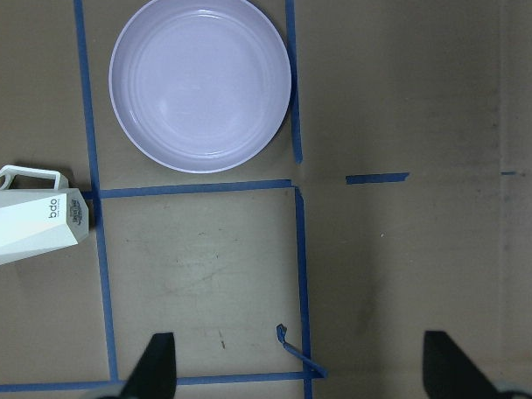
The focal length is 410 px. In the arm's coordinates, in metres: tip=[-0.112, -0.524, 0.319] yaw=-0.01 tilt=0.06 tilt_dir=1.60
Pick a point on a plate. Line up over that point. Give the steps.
Plate: at (200, 73)
Going straight down, the gripper lands at: (283, 225)
Offset right in the picture ≈ -0.090 m
Offset up in the picture ≈ 0.174 m
Picture right, in the arm's axes = (cos(yaw), sin(yaw)) = (cos(-0.01), sin(-0.01)) = (1.000, -0.010)
Picture up, in the arm's axes = (-sin(yaw), cos(yaw)) = (0.010, 1.000)
Move = offset right * picture right + offset up * picture up = -0.090 * (1.000, -0.010) + 0.174 * (0.010, 1.000) = (-0.088, 0.175) m
New position = tip + move = (-0.112, -0.524) + (-0.088, 0.175) = (-0.200, -0.349) m
Length of the move = sqrt((-0.088)^2 + 0.175^2) = 0.196 m
Lined up before moving (within 0.02 m)? 0.196 >= 0.02, so no
